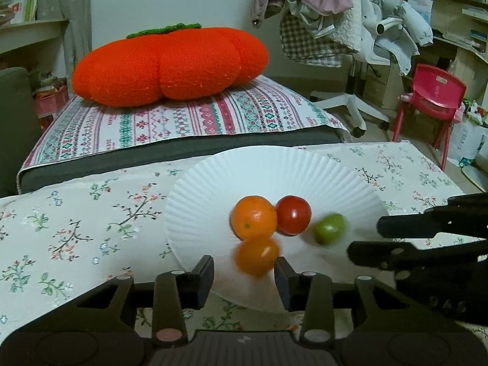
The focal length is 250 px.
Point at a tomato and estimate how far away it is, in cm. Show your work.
Location: (294, 214)
Opposite edges: (292, 195), (295, 235)
Apparent size = √((295 - 292)² + (235 - 195)²) = 40 px
Real size ≈ 3.8 cm
Depth = focal length · real size / apparent size = 250 · 3.8 / 40 = 23.8 cm
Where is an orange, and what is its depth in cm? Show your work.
Location: (253, 217)
Opposite edges: (229, 221), (276, 213)
Apparent size = √((276 - 229)² + (221 - 213)²) = 48 px
Real size ≈ 4.3 cm
Depth = focal length · real size / apparent size = 250 · 4.3 / 48 = 22.4 cm
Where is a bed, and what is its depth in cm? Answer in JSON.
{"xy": [183, 125], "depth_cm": 33.2}
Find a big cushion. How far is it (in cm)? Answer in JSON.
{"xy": [170, 66], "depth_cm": 29.2}
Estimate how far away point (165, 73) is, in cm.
29.5
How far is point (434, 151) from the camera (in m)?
1.164
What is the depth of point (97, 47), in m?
1.282
